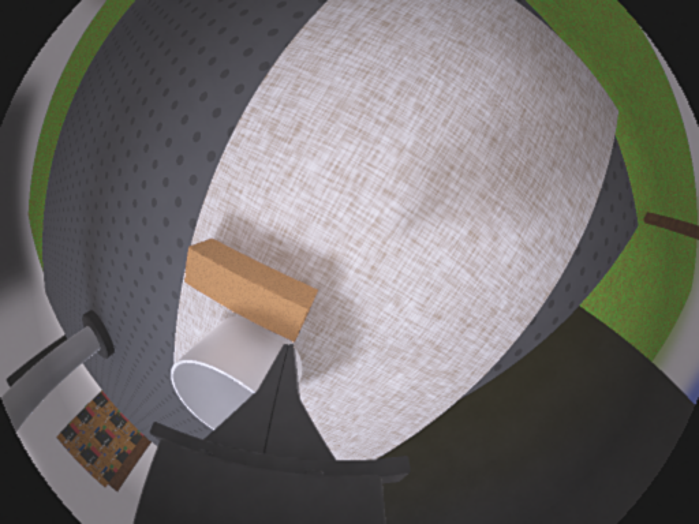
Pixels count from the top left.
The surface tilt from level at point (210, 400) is 88°.
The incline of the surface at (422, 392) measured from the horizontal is 0°.
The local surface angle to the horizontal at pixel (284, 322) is 0°.
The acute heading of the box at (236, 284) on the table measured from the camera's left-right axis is 24°.
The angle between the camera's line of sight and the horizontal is 73°.
